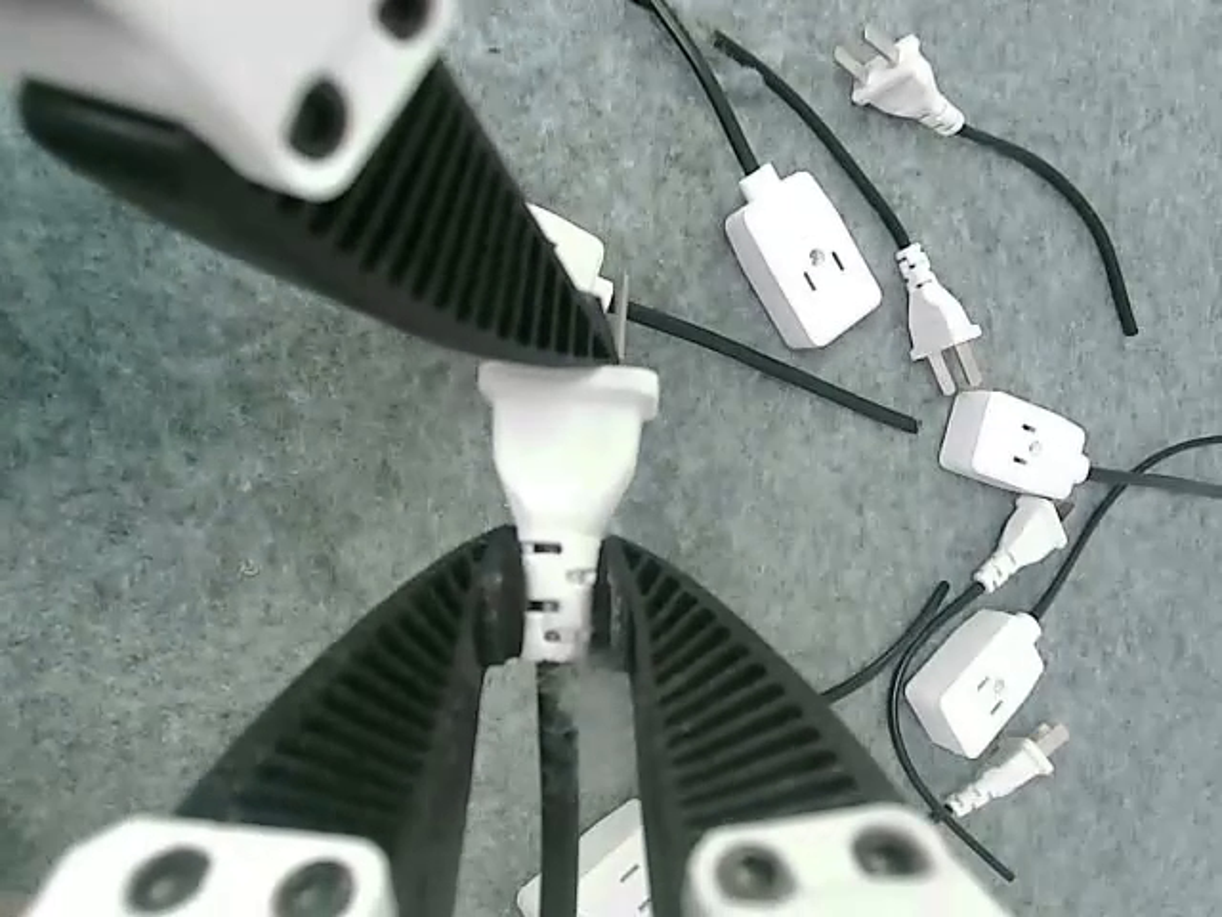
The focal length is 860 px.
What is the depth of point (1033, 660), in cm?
32.2
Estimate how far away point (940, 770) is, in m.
0.32
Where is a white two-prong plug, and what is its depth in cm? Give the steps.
Location: (568, 444)
Endpoints: (560, 662), (569, 372)
Apparent span = √((569 - 560)² + (662 - 372)²) = 290 px
Physical span ≈ 4.6 cm
Distance = focal length × physical span / apparent span = 860 × 4.6 / 290 = 13.6 cm
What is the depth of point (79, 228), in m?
0.22
